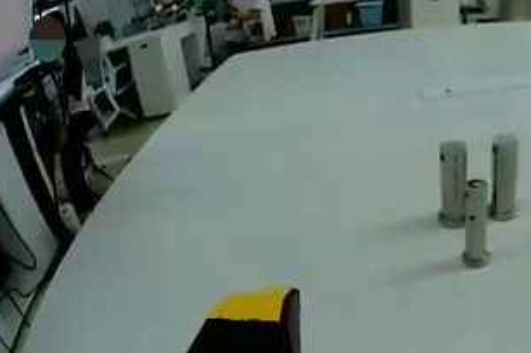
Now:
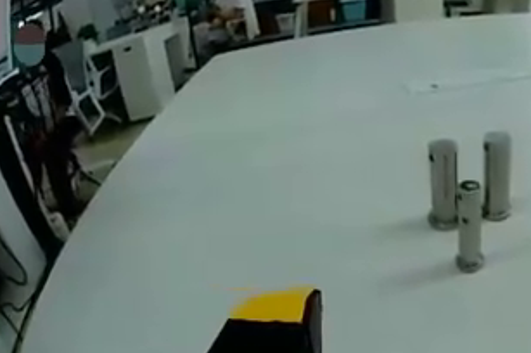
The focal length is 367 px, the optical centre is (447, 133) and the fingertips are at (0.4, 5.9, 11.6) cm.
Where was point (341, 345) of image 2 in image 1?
[347, 335]
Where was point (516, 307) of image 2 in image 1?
[520, 303]
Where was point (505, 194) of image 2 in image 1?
[512, 195]
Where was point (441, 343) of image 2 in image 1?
[446, 335]
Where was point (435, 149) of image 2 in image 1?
[445, 150]
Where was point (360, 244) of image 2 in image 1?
[370, 240]
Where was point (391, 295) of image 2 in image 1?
[397, 289]
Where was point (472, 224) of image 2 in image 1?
[478, 221]
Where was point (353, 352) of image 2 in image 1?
[359, 342]
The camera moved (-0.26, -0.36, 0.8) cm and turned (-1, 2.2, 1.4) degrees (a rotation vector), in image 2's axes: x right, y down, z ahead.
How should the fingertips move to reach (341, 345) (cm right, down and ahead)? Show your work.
Same point in image 1: (347, 335)
Lens distortion: too large to triangulate
Estimated depth ≈ 17.1 cm
Right of the camera ≈ -5.8 cm
Down from the camera ≈ 11.6 cm
Offset = (right, down, depth) - fingertips = (-5.8, 11.6, 17.1) - (0.4, 5.9, 11.6) = (-6.2, 5.7, 5.5) cm
Between the fingers? no
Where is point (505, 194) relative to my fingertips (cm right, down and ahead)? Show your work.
Same point in image 1: (512, 195)
Lens distortion: small
Without the rotation = (512, 195) rotated by (1, -2.2, -1.4) degrees = (499, 187)
Parallax in y = 187 - 194 = -7 px, too small to triangulate
Estimated depth ≈ 26.2 cm
Right of the camera = (x - centre x) × depth / focal length = (505 - 447) × 26.2 / 367 = 4.1 cm
Down from the camera = (y - centre y) × depth / focal length = (194 - 133) × 26.2 / 367 = 4.4 cm
Offset = (right, down, depth) - fingertips = (4.1, 4.4, 26.2) - (0.4, 5.9, 11.6) = (3.7, -1.5, 14.6) cm
Between the fingers? no
